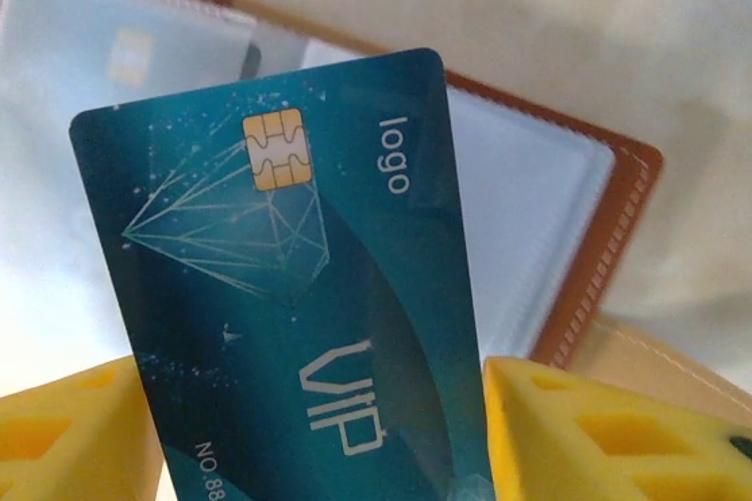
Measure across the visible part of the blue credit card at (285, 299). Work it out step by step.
Physical span ≈ 5.3 cm
Endpoints: (126, 326), (467, 269)
Apparent span = √((467 - 126)² + (326 - 269)²) = 346 px
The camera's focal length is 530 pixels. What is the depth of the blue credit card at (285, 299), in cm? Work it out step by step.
Depth = focal length × physical span / apparent span = 530 × 5.3 / 346 = 8.1 cm
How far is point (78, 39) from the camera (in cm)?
11.1
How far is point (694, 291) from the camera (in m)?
0.128
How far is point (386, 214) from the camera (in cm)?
8.0
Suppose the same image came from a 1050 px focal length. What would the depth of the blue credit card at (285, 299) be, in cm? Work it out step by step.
Depth = focal length × physical span / apparent span = 1050 × 5.3 / 346 = 16.1 cm
